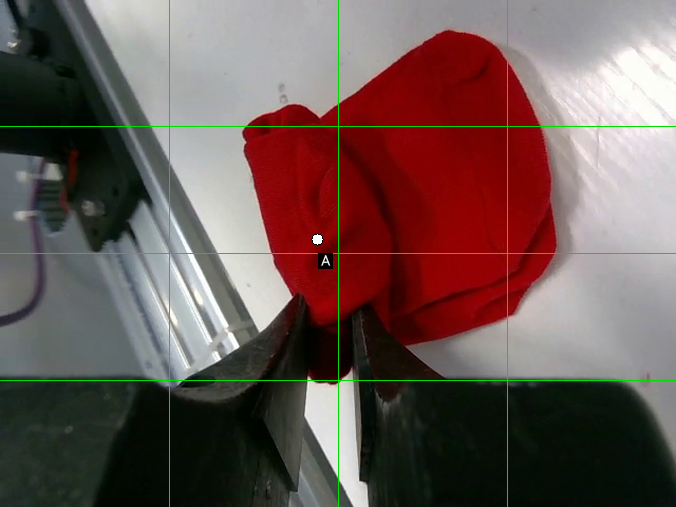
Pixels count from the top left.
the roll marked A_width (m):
0.084
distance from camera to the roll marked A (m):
0.121
